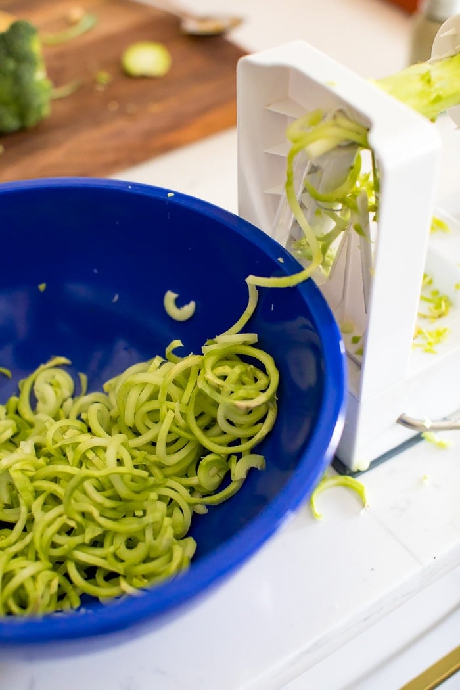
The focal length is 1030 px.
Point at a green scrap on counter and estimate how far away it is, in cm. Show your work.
Position in the image: (337, 483)
Edge pixels: (309, 497), (363, 483)
Size in the image = sqrt((363 - 309)^2 + (497 - 483)^2) = 56 px
True size ≈ 3.2 cm
Distance from the camera = focal length * true size / size in the image = 1030 * 3.2 / 56 = 58.9 cm
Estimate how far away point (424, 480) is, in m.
0.609
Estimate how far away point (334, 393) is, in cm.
51.3
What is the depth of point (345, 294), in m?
0.582
